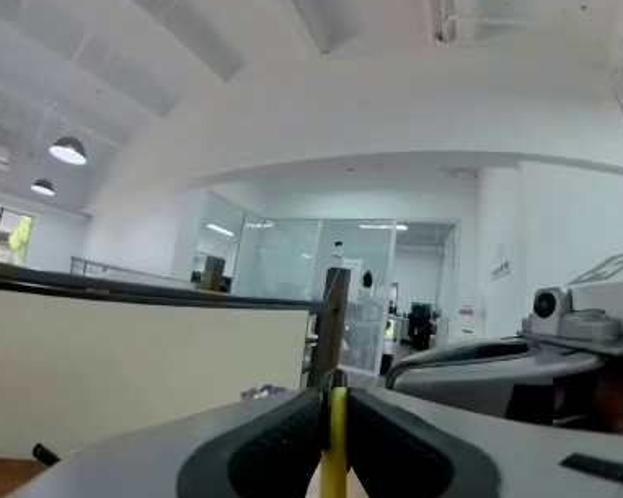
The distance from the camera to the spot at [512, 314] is 129 centimetres.
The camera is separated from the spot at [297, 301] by 116 centimetres.
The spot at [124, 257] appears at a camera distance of 334 centimetres.
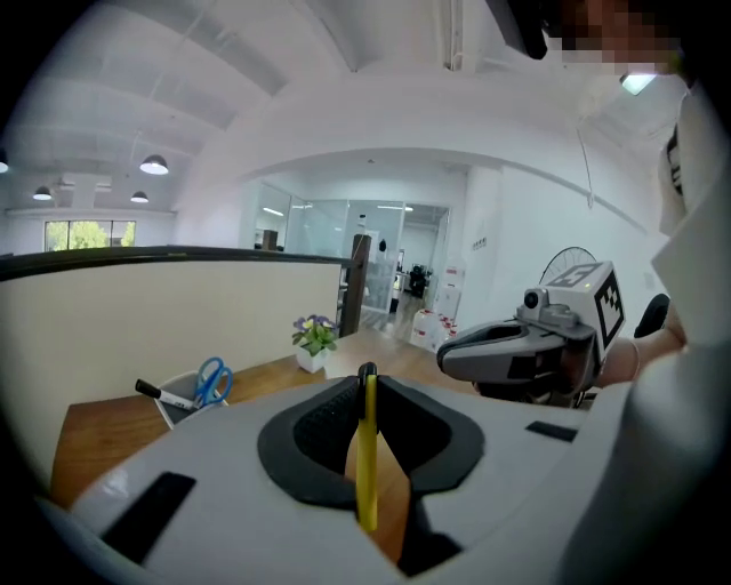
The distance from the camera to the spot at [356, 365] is 48 centimetres.
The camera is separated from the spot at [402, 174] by 306 centimetres.
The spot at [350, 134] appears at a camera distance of 144 centimetres.
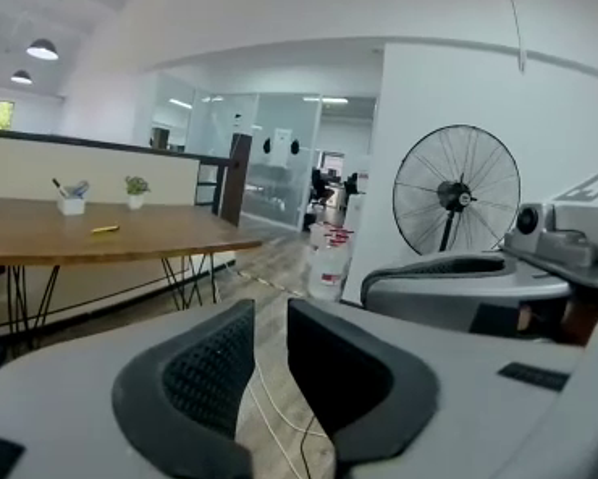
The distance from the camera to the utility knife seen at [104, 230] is 67 centimetres.
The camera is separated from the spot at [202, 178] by 186 centimetres.
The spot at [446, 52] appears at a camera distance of 127 centimetres.
